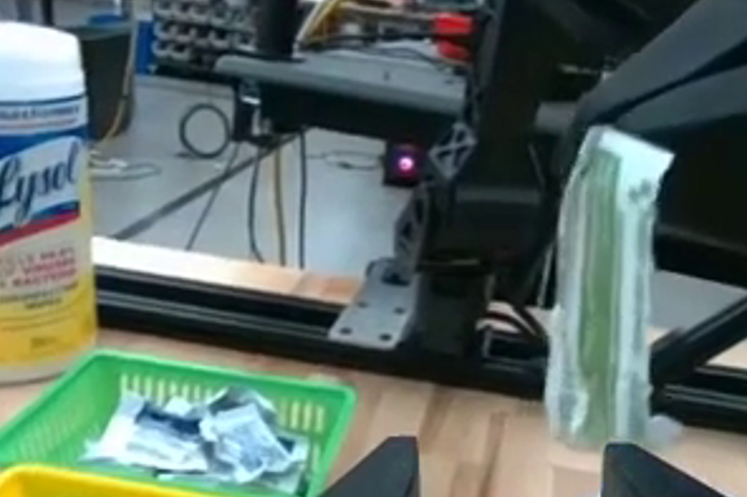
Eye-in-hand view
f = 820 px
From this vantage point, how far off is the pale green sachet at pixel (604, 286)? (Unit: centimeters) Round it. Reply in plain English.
Relative to the camera, the pale green sachet at pixel (604, 286) sits at a depth of 10 cm.
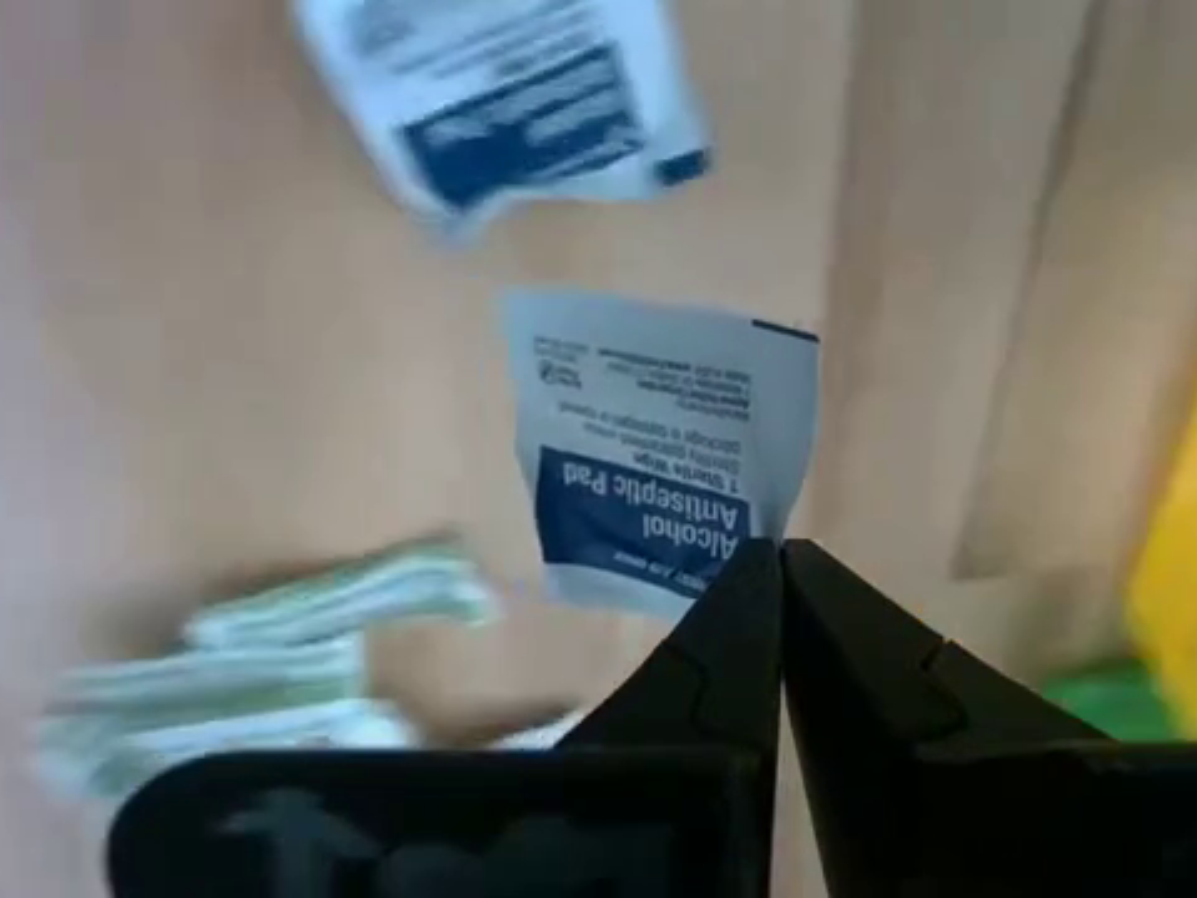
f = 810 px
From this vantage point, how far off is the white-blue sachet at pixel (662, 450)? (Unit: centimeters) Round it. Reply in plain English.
Relative to the camera, the white-blue sachet at pixel (662, 450) sits at a depth of 10 cm.
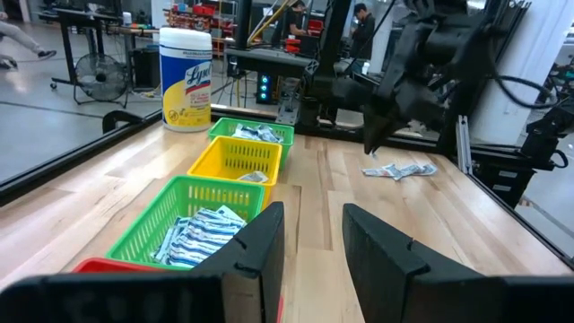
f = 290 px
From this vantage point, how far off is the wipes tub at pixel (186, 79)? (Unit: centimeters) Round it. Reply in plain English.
Relative to the camera, the wipes tub at pixel (186, 79) sits at a depth of 62 cm.
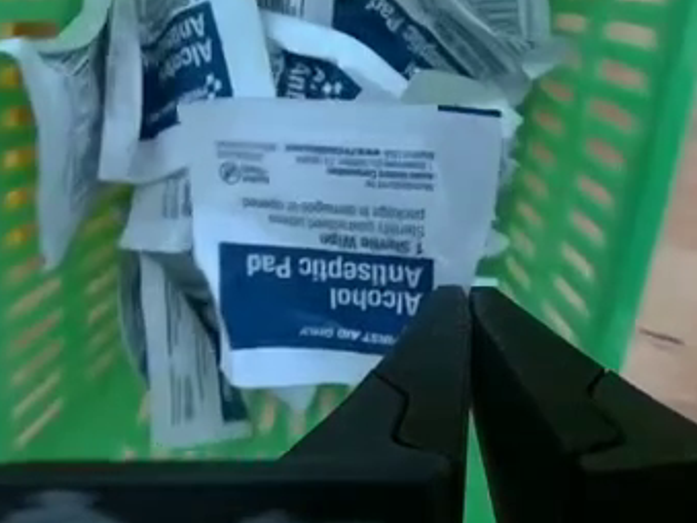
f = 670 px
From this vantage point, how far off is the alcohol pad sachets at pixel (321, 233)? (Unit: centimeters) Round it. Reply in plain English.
Relative to the camera, the alcohol pad sachets at pixel (321, 233) sits at a depth of 11 cm.
